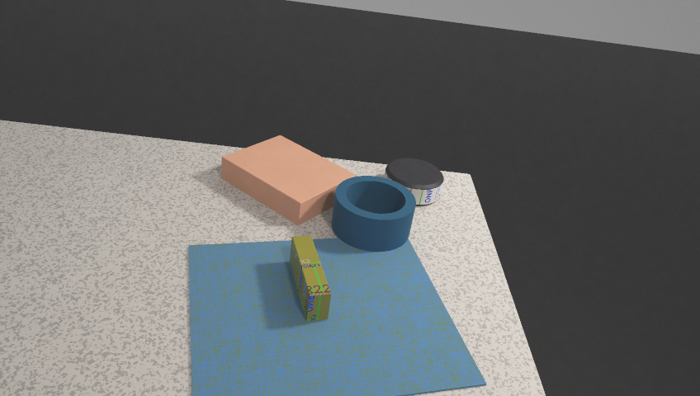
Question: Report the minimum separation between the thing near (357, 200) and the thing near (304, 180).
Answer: approximately 0.014m

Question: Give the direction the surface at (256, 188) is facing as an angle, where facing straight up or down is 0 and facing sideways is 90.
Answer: approximately 90°

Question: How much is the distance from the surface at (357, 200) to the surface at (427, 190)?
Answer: approximately 0.102m

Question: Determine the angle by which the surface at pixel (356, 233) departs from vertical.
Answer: approximately 0°

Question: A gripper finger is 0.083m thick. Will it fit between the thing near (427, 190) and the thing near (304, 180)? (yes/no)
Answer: no

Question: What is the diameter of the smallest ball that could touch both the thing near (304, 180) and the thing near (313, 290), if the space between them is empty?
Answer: approximately 0.072m

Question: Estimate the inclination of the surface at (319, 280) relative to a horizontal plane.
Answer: approximately 0°

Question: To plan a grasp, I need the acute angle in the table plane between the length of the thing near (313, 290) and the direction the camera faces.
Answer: approximately 20°

